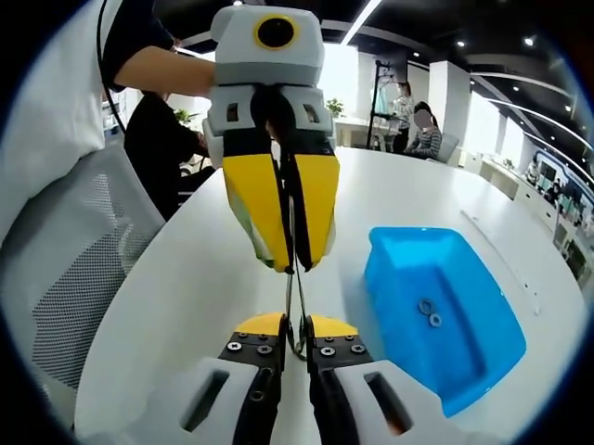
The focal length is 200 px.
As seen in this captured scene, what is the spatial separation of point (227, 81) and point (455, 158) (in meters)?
4.395

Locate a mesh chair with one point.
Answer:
(84, 279)

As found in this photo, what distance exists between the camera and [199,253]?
210 millimetres

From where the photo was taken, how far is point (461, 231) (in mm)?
262

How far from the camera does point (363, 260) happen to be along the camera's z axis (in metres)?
0.210

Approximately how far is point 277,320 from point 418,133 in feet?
7.713

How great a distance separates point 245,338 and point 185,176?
880 millimetres

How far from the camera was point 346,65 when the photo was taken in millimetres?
2973

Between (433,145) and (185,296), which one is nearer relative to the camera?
(185,296)

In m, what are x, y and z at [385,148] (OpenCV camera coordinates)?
(1.022, -0.912, 2.006)

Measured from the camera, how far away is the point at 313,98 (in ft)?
0.369

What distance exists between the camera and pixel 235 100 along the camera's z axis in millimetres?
97

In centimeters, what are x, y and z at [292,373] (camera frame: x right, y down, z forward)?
(-0.4, 10.5, 11.2)

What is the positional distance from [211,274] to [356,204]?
24.7 centimetres

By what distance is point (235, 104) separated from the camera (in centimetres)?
9.6

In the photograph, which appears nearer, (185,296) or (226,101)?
(226,101)

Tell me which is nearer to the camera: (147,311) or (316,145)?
(316,145)

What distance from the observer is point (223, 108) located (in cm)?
9.2
